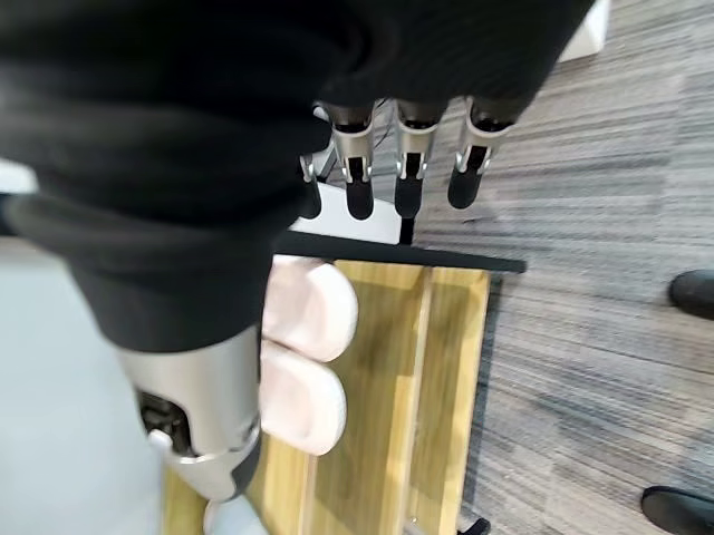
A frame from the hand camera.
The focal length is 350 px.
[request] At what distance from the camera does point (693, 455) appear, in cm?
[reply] That's 47.8 cm.
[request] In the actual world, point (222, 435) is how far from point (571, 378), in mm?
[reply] I get 675 mm.
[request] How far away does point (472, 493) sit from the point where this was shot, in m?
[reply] Depth: 0.713 m.
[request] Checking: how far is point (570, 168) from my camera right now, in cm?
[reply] Close to 59.1 cm.
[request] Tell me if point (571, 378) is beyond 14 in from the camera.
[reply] Yes.
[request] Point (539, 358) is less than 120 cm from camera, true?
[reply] Yes.
